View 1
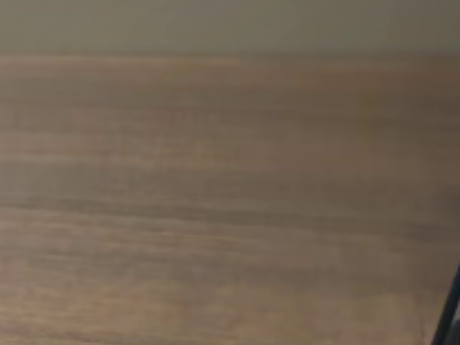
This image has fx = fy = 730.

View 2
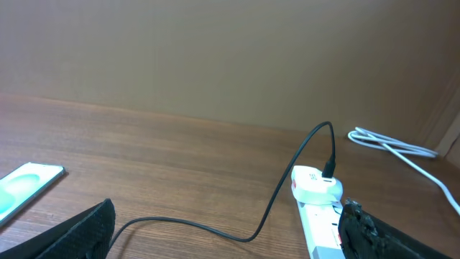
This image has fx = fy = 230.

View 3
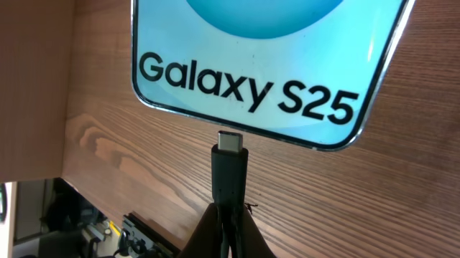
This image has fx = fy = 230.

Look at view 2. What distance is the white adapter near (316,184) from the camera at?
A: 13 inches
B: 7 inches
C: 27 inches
A
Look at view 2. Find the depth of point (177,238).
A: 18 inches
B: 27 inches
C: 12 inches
C
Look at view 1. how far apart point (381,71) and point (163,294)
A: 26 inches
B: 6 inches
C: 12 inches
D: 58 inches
C
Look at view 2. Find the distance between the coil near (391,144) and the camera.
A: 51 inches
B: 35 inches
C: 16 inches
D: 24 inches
D
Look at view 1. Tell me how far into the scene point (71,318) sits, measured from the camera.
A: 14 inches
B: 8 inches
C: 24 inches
A
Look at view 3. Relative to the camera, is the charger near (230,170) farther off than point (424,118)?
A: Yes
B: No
B
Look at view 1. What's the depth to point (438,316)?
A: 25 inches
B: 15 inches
B
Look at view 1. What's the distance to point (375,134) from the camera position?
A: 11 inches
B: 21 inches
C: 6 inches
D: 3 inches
B
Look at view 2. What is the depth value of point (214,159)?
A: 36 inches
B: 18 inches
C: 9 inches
B
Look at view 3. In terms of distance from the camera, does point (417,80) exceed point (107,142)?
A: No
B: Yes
A
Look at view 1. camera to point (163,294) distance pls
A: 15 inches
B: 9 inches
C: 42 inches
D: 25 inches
A
